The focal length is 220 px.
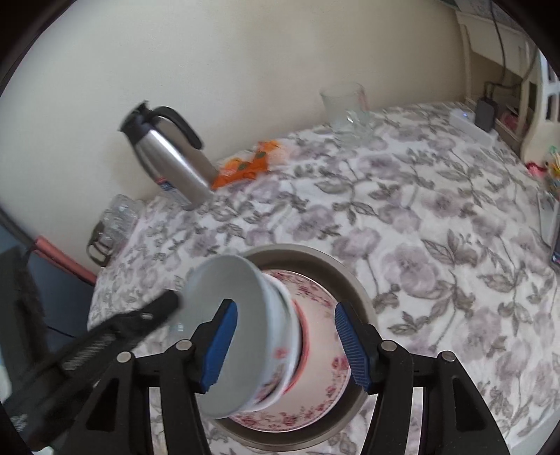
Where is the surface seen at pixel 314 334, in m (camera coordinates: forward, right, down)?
(0.219, 0.033, 0.095)

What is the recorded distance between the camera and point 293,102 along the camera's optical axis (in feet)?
1.437

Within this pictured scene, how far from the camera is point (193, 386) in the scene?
0.060 m

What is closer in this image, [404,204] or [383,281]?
[383,281]

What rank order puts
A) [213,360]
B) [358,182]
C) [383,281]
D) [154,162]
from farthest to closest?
[154,162], [358,182], [383,281], [213,360]

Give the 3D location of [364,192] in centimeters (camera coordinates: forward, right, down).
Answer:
(30.6, 12.3, -8.3)

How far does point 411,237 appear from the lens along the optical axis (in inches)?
9.84

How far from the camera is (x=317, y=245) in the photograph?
0.995ft

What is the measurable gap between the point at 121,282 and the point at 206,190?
14.69 inches

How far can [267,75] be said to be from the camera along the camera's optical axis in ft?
1.236

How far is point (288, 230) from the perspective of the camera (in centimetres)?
33.6

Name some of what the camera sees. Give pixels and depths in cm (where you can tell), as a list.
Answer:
- white bowl [289, 355]
- floral plate [325, 354]: 19.9 cm

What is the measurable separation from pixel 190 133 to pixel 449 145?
19.43 inches

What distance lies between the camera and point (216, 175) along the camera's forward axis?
43.3cm

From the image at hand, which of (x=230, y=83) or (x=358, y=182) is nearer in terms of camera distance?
(x=358, y=182)

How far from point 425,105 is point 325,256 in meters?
0.488

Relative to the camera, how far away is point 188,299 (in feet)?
0.537

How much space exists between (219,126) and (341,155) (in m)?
0.332
